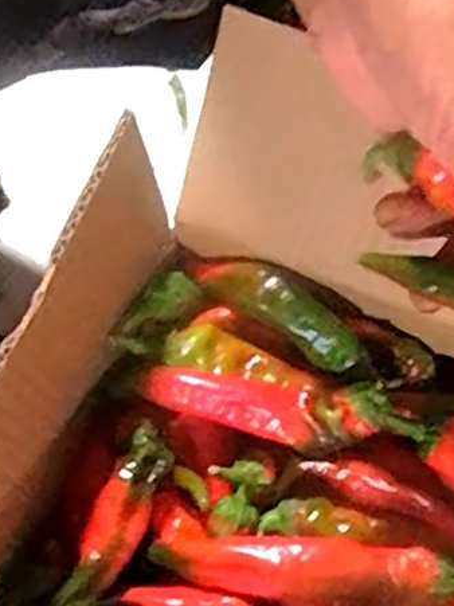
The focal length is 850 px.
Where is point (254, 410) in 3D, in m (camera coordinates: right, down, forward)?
(0.011, 0.041, 0.321)

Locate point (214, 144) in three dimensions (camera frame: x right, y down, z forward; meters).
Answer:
(-0.005, -0.062, 0.344)

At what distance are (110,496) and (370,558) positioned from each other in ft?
0.329

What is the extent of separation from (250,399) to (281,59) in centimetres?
12.6

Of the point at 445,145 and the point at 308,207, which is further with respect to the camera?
the point at 308,207

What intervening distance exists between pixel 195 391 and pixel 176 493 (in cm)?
5.0

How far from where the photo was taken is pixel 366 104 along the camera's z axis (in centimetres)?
27.1

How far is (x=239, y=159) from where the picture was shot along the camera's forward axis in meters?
0.343

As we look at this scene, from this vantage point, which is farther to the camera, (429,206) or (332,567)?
(332,567)

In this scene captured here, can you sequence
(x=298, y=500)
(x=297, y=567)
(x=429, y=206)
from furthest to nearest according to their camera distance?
(x=298, y=500)
(x=297, y=567)
(x=429, y=206)

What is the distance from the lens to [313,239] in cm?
34.3

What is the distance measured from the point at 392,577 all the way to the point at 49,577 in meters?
0.132

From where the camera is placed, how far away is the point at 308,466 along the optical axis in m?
0.332

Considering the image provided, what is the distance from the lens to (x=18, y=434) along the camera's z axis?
358mm

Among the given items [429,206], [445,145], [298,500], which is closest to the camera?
[445,145]

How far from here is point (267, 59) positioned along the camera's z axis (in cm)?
32.5

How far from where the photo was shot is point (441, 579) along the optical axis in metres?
0.315

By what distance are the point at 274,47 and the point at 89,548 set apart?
19.6 centimetres

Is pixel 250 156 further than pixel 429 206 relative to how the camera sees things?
Yes

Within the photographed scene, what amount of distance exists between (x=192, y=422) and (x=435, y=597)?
0.384 ft

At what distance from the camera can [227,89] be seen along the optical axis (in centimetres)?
33.5

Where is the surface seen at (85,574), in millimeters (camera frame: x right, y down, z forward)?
(-52, 101, 310)

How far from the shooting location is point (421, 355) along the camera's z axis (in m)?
0.357
